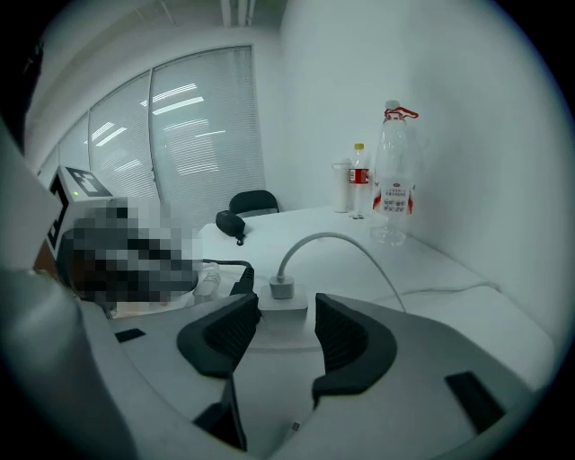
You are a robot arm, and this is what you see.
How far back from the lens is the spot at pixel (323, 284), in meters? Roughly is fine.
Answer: roughly 0.20 meters
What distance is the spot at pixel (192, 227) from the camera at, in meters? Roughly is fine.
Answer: roughly 1.26 meters
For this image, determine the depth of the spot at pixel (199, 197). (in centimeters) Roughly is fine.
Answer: roughly 117 centimeters
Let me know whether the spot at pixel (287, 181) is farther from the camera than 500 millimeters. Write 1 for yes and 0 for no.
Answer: 1
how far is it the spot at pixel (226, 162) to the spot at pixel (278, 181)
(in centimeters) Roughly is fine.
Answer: roughly 52 centimeters
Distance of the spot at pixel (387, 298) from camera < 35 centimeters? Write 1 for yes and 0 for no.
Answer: 1
